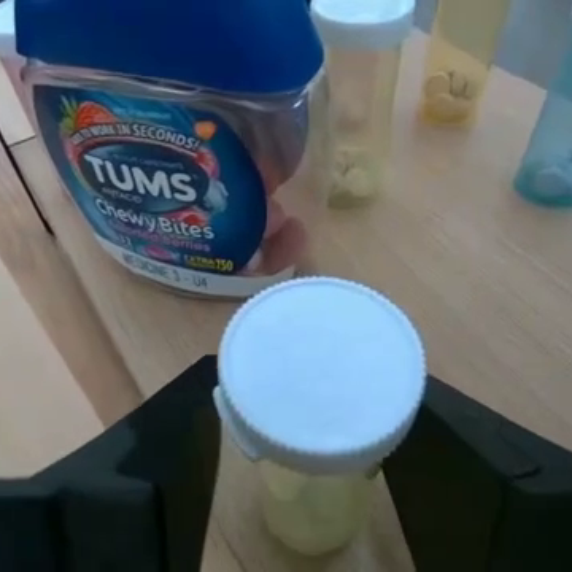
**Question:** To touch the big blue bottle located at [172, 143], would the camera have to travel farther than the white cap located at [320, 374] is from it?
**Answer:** Yes.

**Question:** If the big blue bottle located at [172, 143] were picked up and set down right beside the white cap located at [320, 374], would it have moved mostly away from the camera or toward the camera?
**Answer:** Toward the camera.

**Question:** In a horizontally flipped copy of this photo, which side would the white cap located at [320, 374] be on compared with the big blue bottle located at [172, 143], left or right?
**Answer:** Left.

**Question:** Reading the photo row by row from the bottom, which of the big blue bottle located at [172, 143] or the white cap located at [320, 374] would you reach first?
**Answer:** The white cap.

